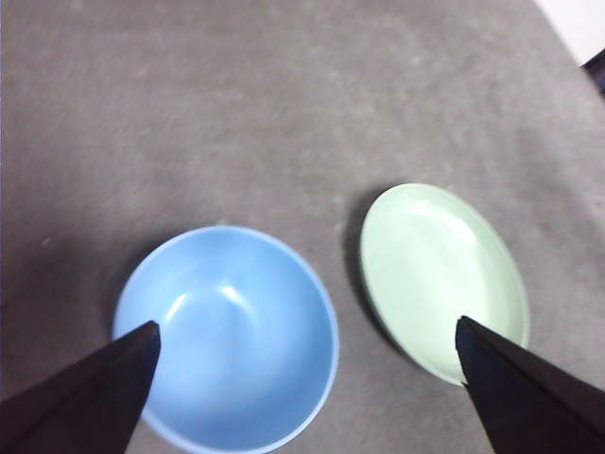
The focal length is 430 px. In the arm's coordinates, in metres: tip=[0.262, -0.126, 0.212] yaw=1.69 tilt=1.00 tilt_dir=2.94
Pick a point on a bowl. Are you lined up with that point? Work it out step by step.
Bowl: pixel (228, 339)
Spot straight below the gripper: (185, 419)
Gap right in the image: about 0.025 m
Gap up in the image: about 0.056 m
Image right, in the arm's axes = (cos(yaw), sin(yaw)) = (cos(1.69), sin(1.69)) = (-0.119, 0.993)
Image up, in the arm's axes = (-sin(yaw), cos(yaw)) = (-0.993, -0.119)
Move = gap right * image right + gap up * image up = 0.025 * (-0.119, 0.993) + 0.056 * (-0.993, -0.119) = (-0.059, 0.018) m
New position = tip + move = (0.262, -0.126) + (-0.059, 0.018) = (0.203, -0.108) m
Distance to move = sqrt((-0.059)^2 + 0.018^2) = 0.062 m
Lined up (within 0.02 m)? 0.062 >= 0.02, so no
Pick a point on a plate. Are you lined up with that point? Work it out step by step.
Plate: pixel (443, 280)
Spot straight below the gripper: (185, 419)
Gap right in the image: about 0.236 m
Gap up in the image: about 0.143 m
Image right, in the arm's axes = (cos(yaw), sin(yaw)) = (cos(1.69), sin(1.69)) = (-0.119, 0.993)
Image up, in the arm's axes = (-sin(yaw), cos(yaw)) = (-0.993, -0.119)
Move = gap right * image right + gap up * image up = 0.236 * (-0.119, 0.993) + 0.143 * (-0.993, -0.119) = (-0.170, 0.217) m
New position = tip + move = (0.262, -0.126) + (-0.170, 0.217) = (0.092, 0.091) m
Distance to move = sqrt((-0.170)^2 + 0.217^2) = 0.276 m
Lined up (within 0.02 m)? 0.276 >= 0.02, so no
